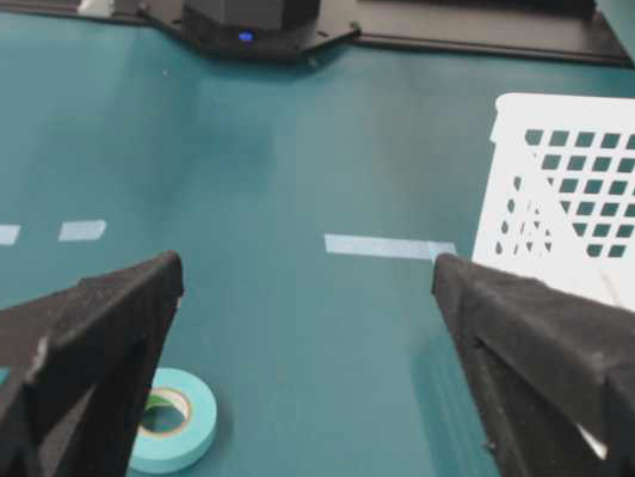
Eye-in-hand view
pixel (571, 59)-pixel (18, 156) closer to camera: pixel (18, 156)
camera depth of pixel (476, 116): 65.7 cm
measured distance pixel (87, 54) to pixel (571, 59): 45.5 cm
estimated 3D distance, pixel (61, 81) to pixel (297, 93): 19.2 cm
deeper of pixel (87, 54) and pixel (589, 30): pixel (589, 30)
